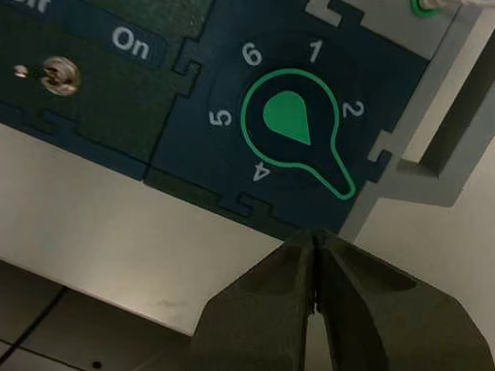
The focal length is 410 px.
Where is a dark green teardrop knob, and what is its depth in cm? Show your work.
Pixel: (286, 124)
Opposite edges: (250, 148), (338, 129)
Apparent span = sqrt((338 - 250)^2 + (148 - 129)^2) = 90 px
Real span ≈ 3.9 cm
Distance = focal length * real span / apparent span = 410 * 3.9 / 90 = 17.8 cm
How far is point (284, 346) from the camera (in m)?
0.070
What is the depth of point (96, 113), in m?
0.192
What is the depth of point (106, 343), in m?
0.459
